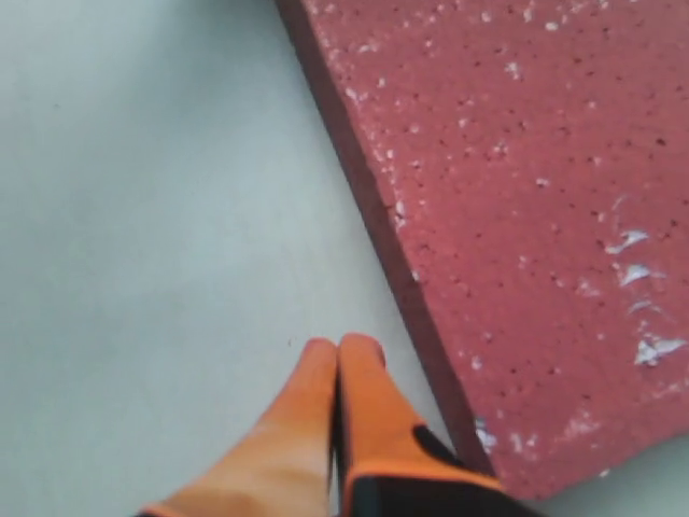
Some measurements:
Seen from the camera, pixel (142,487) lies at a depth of 15.7 cm.
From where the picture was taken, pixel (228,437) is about 16.0 cm away.
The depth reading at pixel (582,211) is 12.3 cm.
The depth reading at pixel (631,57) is 13.1 cm.
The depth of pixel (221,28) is 18.3 cm.
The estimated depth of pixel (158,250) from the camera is 17.0 cm.
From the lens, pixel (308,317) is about 16.6 cm away.
